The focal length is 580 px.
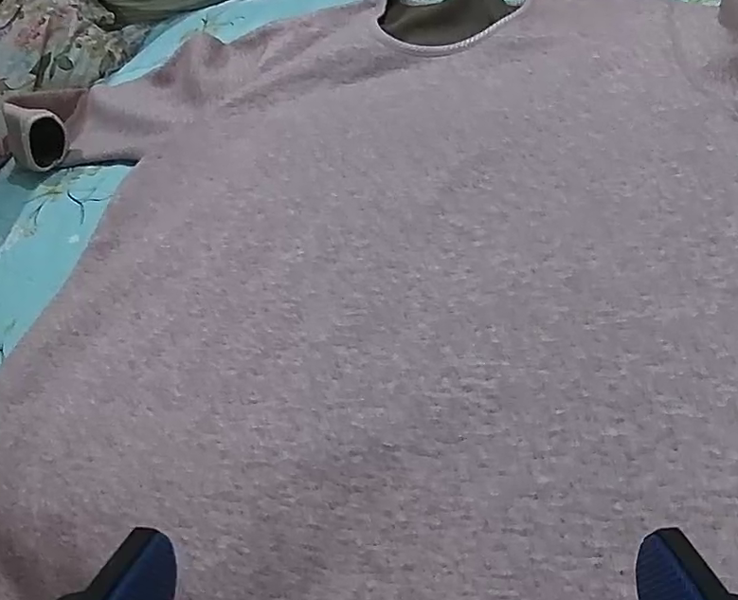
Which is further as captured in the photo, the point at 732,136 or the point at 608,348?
the point at 732,136

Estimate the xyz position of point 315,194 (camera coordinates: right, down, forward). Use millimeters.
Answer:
(-33, -64, 356)

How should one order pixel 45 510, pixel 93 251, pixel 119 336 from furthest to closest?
pixel 93 251
pixel 119 336
pixel 45 510

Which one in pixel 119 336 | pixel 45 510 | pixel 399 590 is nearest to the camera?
pixel 399 590

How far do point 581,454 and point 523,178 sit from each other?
0.18 metres

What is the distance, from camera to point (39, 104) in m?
0.57

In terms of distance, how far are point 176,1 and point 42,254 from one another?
462 mm

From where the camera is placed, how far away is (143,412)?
0.875 ft

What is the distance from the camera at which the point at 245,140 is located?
431mm

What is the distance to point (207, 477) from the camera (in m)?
0.23

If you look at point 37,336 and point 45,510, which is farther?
point 37,336

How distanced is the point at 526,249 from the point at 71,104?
1.885 feet

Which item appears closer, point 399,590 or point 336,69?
point 399,590

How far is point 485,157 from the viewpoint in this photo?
1.121ft

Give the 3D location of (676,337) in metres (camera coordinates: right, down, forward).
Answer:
(0.119, 0.012, 0.207)

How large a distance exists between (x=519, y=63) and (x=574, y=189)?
163 mm

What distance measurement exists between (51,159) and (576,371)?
0.56 meters

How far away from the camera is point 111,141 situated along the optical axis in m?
0.53

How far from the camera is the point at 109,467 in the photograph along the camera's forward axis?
0.25 meters

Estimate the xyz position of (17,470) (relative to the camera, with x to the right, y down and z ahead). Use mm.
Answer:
(-189, 84, 263)

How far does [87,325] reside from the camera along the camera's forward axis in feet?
1.07

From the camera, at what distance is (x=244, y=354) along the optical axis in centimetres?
27.5

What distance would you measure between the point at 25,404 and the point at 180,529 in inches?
5.85
